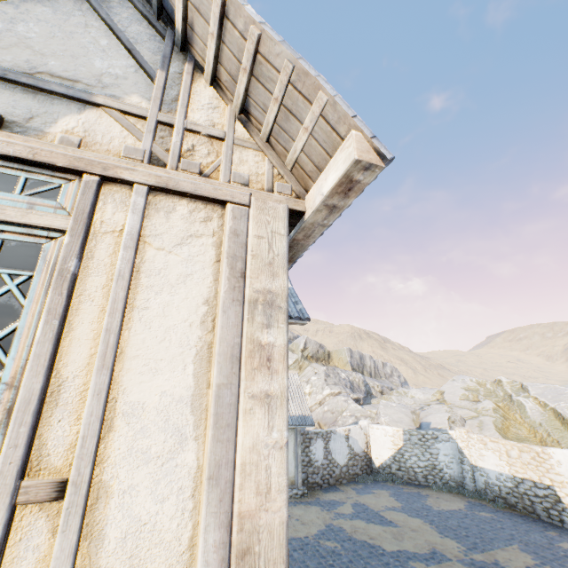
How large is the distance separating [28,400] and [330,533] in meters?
13.9

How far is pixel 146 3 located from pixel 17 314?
3193mm

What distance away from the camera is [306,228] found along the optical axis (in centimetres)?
271

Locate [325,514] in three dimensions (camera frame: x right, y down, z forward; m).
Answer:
(1.88, 10.52, 12.97)

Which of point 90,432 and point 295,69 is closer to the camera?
point 90,432

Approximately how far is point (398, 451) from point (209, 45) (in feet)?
71.3

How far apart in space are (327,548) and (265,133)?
13.4 m

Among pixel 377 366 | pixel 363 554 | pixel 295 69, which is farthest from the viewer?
pixel 377 366

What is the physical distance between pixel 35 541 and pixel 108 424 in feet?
1.76

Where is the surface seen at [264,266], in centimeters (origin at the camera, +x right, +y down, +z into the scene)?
(-16, -13, 221)

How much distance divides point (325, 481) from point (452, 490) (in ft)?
23.0

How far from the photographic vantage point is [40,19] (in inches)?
92.7

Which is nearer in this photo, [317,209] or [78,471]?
[78,471]

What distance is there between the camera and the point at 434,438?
17312mm

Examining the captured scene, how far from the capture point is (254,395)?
1884 mm

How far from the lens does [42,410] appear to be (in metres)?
1.50

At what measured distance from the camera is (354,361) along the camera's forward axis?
41031 mm

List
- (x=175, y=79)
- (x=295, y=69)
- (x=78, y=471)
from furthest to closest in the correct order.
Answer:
1. (x=175, y=79)
2. (x=295, y=69)
3. (x=78, y=471)

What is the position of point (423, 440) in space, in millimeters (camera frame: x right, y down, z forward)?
(8652, 9695, 17578)

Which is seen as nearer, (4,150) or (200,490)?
(200,490)

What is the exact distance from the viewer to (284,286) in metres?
2.21

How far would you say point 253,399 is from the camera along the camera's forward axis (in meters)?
1.87

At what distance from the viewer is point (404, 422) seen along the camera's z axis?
20609mm
